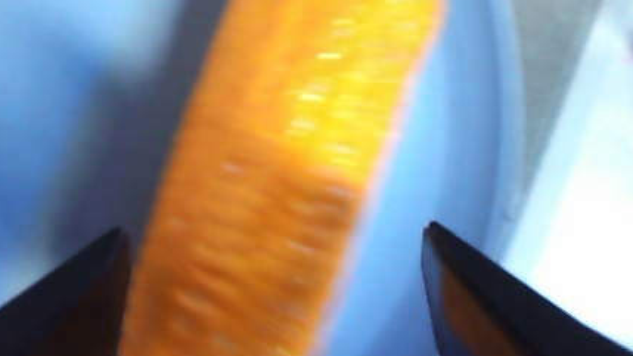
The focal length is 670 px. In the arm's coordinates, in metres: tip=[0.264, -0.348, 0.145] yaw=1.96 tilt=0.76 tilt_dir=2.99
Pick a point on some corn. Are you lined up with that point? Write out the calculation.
Corn: pixel (289, 173)
Spot straight below the gripper: (122, 260)
Offset right in the picture ~ 0.022 m
Offset up in the picture ~ 0.019 m
Picture right, in the arm's axes = (cos(yaw), sin(yaw)) = (cos(1.96), sin(1.96)) = (-0.379, 0.925)
Picture up, in the arm's axes = (-sin(yaw), cos(yaw)) = (-0.925, -0.379)
Move = offset right * picture right + offset up * picture up = 0.022 * (-0.379, 0.925) + 0.019 * (-0.925, -0.379) = (-0.026, 0.013) m
Goal = tip + move = (0.264, -0.348) + (-0.026, 0.013) = (0.238, -0.335) m
Length of the move = sqrt((-0.026)**2 + 0.013**2) = 0.029 m
Lined up (within 0.02 m)? 0.029 >= 0.02, so no
